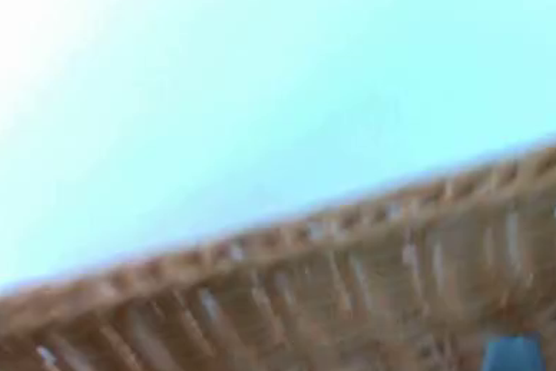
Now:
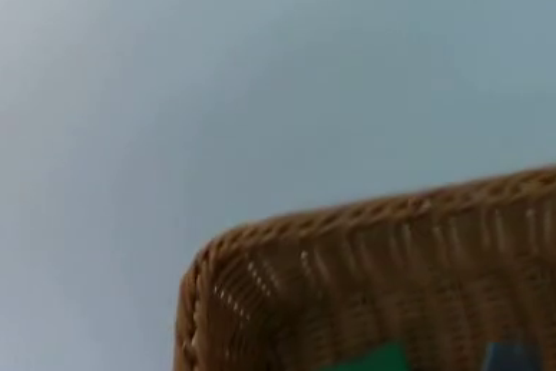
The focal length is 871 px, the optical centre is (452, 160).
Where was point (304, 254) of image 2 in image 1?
[43, 351]
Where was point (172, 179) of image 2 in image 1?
out of view
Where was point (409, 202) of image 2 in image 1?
[202, 253]
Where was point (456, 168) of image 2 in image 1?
[311, 189]
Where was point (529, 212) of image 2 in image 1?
[407, 251]
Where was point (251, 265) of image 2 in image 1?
out of view
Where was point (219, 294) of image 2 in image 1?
out of view
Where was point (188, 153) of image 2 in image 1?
out of view
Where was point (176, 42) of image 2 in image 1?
out of view
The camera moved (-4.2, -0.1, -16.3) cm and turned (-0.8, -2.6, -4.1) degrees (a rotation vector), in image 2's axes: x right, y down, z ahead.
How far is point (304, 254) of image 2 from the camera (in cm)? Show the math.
Match in image 1: (43, 351)
Lens distortion: small
Corrected for the turn = (43, 351) rotated by (0.8, 2.6, 4.1) degrees = (79, 307)
Shift in x = 79 - 304 = -225 px
Pixels from centre = 79 - 452 = -373 px
Depth = (focal length · move right - pixels from centre · move ahead) / shift = (871 · (-4.2) - (-373) · (-16.3)) / (-225) = (-3658.2 - 6079.9) / (-225) = -9738.1 / (-225) = 43.3 cm
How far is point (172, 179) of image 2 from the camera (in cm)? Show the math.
Match in image 1: out of view, so can't triangulate
Depth ≈ 52.2 cm
